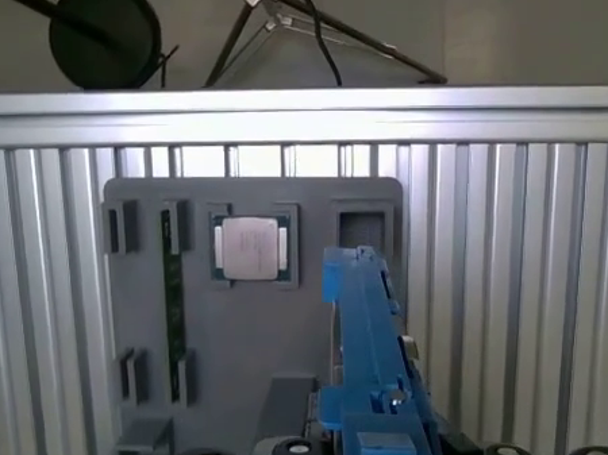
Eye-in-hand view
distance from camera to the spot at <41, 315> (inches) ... 15.4
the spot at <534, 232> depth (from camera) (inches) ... 14.7
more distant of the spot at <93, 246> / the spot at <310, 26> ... spot at <310, 26>
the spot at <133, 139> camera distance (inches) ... 15.2
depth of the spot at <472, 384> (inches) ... 14.9
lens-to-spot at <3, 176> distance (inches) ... 15.3
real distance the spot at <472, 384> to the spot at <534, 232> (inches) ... 4.6
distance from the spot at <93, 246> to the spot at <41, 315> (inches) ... 2.6
